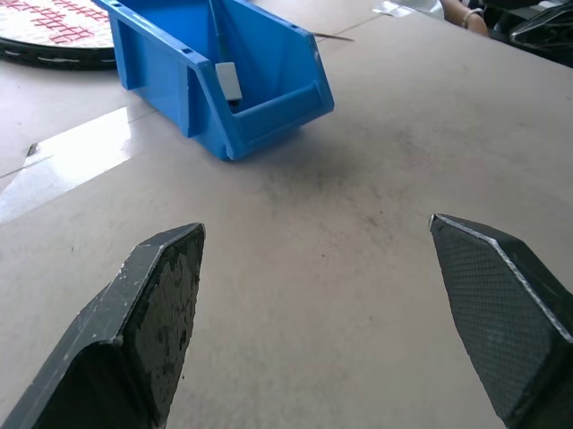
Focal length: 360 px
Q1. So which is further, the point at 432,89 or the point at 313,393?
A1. My answer is the point at 432,89.

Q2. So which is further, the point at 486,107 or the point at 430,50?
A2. My answer is the point at 430,50.

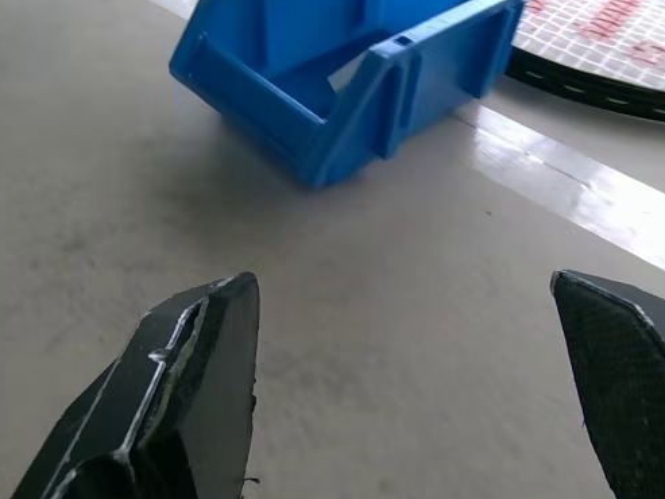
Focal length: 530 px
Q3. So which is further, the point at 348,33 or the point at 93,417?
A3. My answer is the point at 348,33.

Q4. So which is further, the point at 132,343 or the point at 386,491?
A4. My answer is the point at 386,491.

